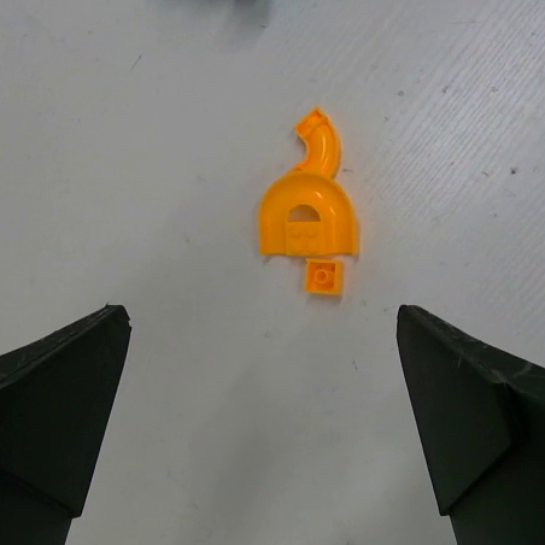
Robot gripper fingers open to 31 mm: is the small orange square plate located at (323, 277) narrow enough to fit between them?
yes

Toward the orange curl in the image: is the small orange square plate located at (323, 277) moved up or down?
up

